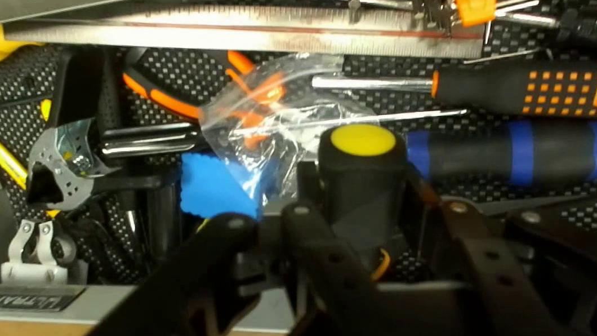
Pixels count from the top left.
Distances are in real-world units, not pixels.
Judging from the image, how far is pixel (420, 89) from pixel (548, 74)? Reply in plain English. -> Somewhere around 7.4 centimeters.
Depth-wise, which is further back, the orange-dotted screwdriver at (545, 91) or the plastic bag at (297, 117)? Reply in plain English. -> The plastic bag is more distant.
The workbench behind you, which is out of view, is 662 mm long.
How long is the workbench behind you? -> 662 mm
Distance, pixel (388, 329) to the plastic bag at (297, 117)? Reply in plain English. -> That's roughly 23.2 centimeters.
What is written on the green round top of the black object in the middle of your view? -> The round top in the middle is yellow, not green, and no writing is visible on it.
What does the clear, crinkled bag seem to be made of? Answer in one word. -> Plastic
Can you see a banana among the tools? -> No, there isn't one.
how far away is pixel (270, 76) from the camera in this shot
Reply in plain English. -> Estimated at 29.3 centimeters.
